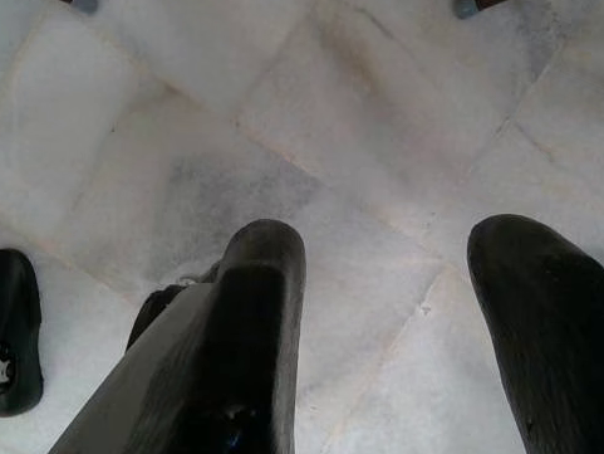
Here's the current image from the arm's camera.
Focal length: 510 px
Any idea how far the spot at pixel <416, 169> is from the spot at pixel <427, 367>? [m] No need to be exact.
0.24 m.
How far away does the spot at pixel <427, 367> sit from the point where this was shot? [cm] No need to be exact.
63 cm.
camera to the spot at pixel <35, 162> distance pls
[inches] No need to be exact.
24 in.
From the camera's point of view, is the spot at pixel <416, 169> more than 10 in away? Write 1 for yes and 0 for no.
1
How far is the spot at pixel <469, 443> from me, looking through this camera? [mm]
630 mm.
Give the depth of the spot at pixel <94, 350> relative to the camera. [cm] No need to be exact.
62 cm.
